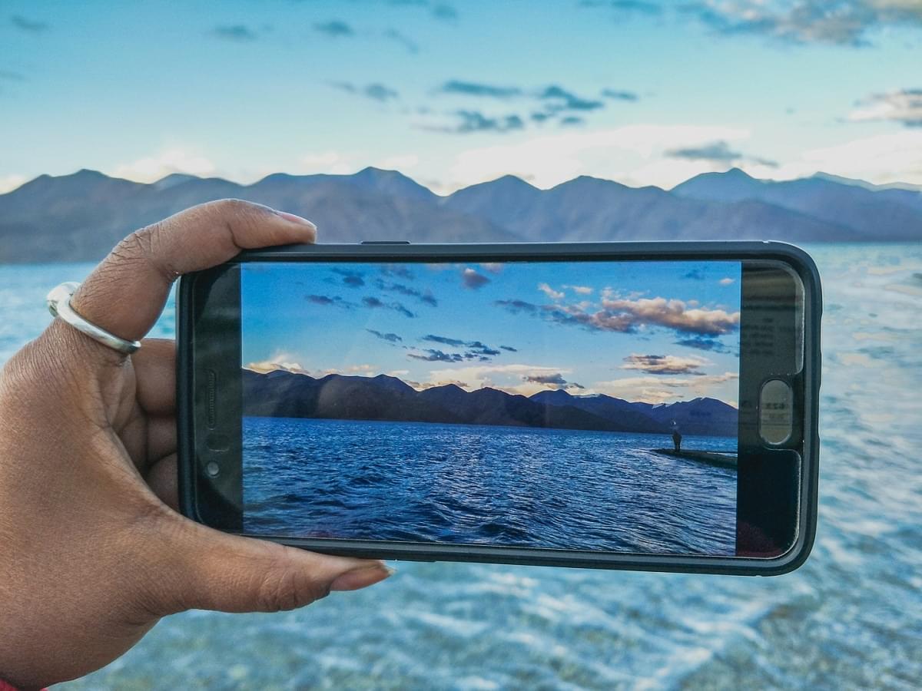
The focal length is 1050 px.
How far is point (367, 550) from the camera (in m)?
0.26
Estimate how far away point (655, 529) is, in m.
0.25
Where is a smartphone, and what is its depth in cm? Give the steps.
Location: (509, 404)
Endpoints: (181, 395), (813, 413)
Apparent span = √((813 − 181)² + (413 − 395)²) = 632 px
Physical span ≈ 15.6 cm
Depth = focal length × physical span / apparent span = 1050 × 15.6 / 632 = 25.9 cm
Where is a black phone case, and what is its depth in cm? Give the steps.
Location: (540, 254)
Endpoints: (176, 369), (817, 415)
Apparent span = √((817 − 176)² + (415 − 369)²) = 643 px
Physical span ≈ 15.3 cm
Depth = focal length × physical span / apparent span = 1050 × 15.3 / 643 = 25.0 cm
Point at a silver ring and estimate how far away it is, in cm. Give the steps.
Location: (83, 324)
Endpoints: (48, 293), (130, 354)
Apparent span = √((130 − 48)² + (354 − 293)²) = 102 px
Physical span ≈ 2.3 cm
Depth = focal length × physical span / apparent span = 1050 × 2.3 / 102 = 23.7 cm
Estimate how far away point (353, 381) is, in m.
0.26
